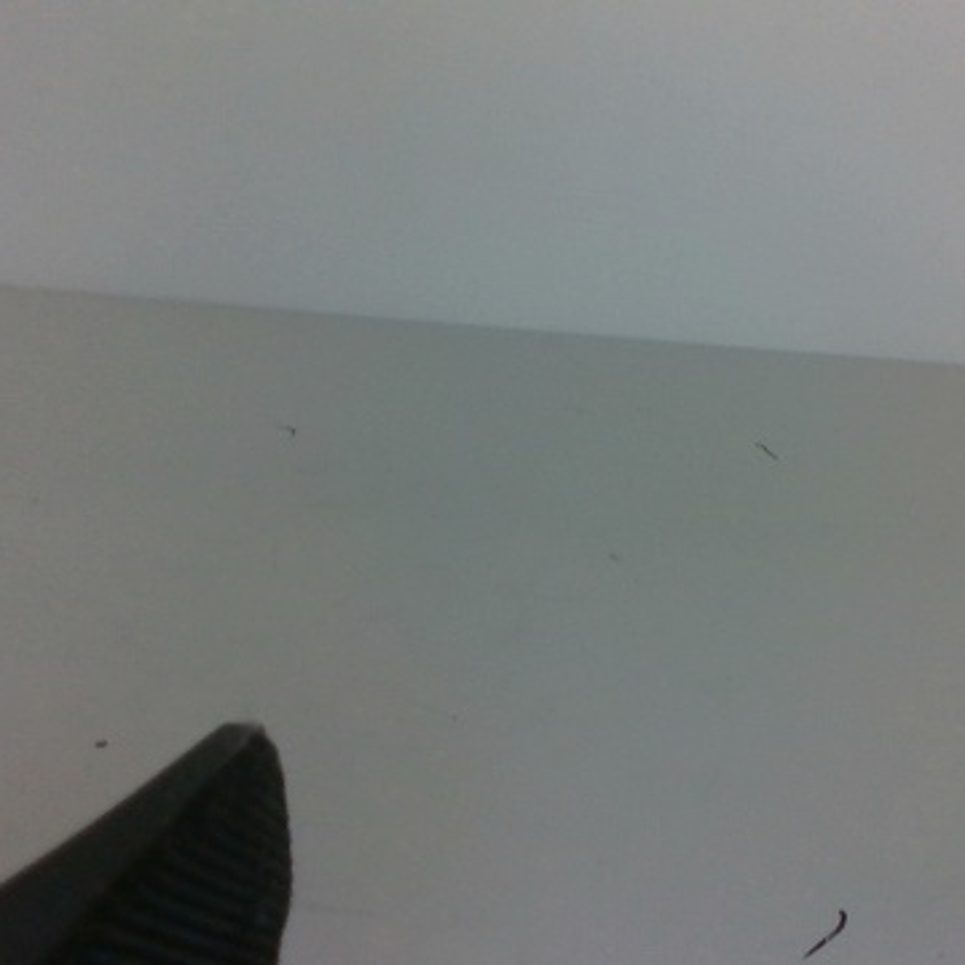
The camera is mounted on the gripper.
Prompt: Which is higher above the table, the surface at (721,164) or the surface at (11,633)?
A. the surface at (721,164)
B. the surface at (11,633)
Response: A

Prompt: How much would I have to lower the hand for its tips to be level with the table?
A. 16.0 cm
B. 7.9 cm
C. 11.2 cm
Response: A

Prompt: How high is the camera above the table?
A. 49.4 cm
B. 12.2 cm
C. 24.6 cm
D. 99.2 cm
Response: C

